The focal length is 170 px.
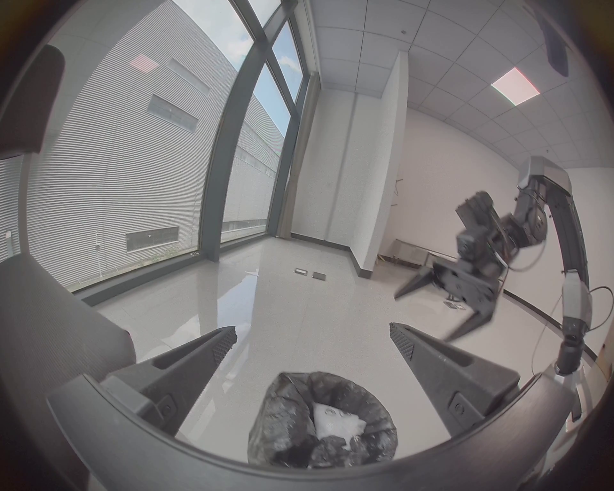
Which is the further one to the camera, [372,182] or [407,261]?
[407,261]

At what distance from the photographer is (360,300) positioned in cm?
116.3

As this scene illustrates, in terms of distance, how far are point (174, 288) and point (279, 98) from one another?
2.398 metres

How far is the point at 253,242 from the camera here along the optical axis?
2052mm

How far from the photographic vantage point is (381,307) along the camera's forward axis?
1098 mm

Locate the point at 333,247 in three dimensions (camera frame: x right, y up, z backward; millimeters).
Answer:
(469, -20, -2840)

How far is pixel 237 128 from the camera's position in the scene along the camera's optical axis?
103.9 centimetres

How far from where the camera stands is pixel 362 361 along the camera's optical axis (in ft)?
1.981

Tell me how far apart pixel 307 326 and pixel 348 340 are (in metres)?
0.213

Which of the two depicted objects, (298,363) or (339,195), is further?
(339,195)

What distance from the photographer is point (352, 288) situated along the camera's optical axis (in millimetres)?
1349

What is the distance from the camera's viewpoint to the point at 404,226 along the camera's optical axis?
2.565 meters

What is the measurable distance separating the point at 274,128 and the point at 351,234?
202.7cm

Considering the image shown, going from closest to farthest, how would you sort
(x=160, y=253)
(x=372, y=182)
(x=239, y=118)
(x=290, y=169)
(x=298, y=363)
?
(x=298, y=363)
(x=160, y=253)
(x=239, y=118)
(x=372, y=182)
(x=290, y=169)

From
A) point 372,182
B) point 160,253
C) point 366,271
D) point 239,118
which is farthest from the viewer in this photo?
point 372,182

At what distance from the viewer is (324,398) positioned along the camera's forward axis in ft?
0.884

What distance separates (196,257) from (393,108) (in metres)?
2.465

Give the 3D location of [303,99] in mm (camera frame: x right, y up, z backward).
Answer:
(-36, 2386, -2137)

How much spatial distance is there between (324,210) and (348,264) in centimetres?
115.1

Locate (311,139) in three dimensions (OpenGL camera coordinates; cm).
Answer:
(9.9, 183.0, -253.3)

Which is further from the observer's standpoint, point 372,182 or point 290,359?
point 372,182

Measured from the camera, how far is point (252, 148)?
158.1cm

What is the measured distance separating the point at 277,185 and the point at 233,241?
1.258 m
